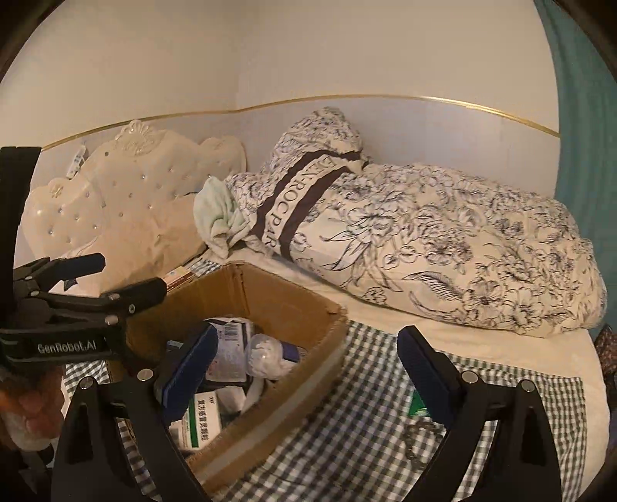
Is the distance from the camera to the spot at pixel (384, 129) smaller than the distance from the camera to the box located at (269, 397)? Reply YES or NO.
NO
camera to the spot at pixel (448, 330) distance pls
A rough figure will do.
It's 42 centimeters away.
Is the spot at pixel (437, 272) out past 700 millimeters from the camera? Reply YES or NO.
NO
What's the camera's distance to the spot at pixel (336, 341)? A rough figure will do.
Maybe 27 centimeters.
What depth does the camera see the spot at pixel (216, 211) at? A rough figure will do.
It's about 73 centimeters away.
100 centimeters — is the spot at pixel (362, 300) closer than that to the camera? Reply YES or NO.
YES
